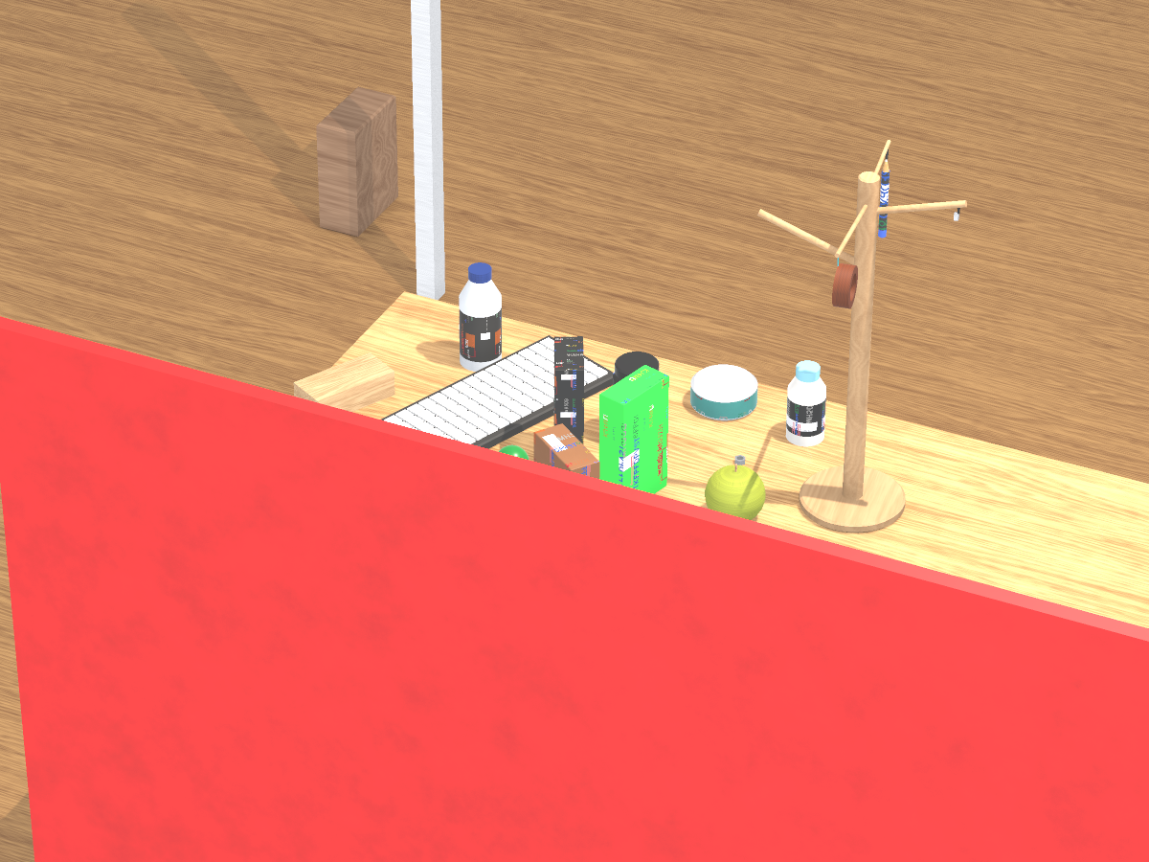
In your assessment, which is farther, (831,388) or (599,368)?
(831,388)

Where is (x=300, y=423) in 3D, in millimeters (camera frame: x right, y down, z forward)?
(-289, -8, 4239)

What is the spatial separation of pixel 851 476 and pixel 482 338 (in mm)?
548

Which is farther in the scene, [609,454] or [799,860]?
[609,454]

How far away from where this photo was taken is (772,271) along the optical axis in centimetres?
691.1

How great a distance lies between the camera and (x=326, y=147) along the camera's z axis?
6.922m

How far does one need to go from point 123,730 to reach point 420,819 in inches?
14.99

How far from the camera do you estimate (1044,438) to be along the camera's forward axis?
649.0 centimetres

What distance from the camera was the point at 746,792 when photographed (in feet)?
13.880

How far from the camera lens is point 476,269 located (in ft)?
16.803

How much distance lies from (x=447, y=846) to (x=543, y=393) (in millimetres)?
826

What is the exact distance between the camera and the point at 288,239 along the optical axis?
6.991 meters

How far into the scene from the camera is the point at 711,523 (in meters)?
4.063

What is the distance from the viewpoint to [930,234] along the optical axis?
23.019 ft

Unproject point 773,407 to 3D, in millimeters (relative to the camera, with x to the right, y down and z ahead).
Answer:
(252, -30, 5113)

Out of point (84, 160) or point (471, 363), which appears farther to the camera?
point (84, 160)

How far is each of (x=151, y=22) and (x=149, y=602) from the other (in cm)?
333.4

